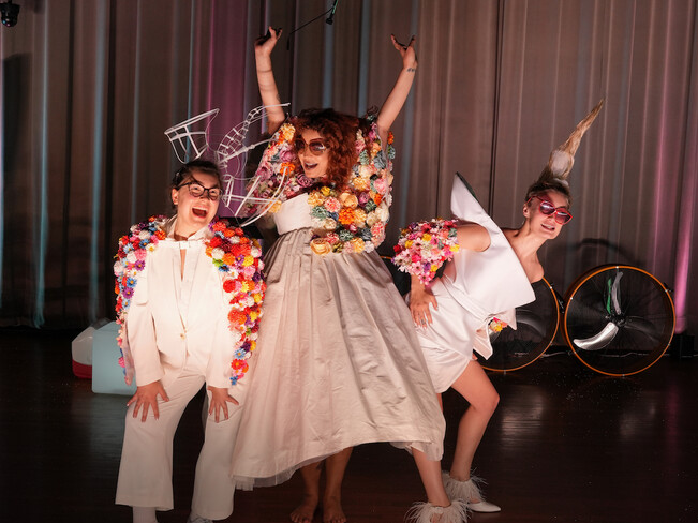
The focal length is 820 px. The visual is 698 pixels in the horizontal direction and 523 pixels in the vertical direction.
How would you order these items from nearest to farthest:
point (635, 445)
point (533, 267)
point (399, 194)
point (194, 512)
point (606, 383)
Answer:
point (194, 512) → point (533, 267) → point (635, 445) → point (606, 383) → point (399, 194)

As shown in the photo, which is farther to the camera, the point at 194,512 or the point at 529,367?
the point at 529,367

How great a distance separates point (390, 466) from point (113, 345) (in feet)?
6.22

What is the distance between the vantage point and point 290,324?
2.88 m

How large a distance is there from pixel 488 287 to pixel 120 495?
152 centimetres

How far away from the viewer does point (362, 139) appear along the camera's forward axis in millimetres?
3145

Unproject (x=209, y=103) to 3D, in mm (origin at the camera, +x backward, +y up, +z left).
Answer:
(-6416, 1240, 1093)

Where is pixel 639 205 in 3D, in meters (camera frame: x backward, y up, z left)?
(-6.57, 0.44, -2.29)

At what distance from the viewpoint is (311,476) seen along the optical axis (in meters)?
3.12

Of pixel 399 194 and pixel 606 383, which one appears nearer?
pixel 606 383

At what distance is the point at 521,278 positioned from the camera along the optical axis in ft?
10.3

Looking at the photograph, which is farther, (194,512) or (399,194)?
(399,194)

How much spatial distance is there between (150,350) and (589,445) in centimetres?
248

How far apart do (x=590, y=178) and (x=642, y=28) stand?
124 centimetres

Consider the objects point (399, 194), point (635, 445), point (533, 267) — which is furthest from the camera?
point (399, 194)

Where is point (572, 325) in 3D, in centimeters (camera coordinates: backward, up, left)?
(-607, -47, -163)

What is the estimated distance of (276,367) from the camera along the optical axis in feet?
9.31

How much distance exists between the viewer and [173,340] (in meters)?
2.70

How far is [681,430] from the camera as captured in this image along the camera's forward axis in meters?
4.51

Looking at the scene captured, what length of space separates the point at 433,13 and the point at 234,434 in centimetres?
462

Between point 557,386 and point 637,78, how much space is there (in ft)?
8.85

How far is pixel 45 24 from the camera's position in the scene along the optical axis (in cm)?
632

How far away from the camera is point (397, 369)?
2.84 m
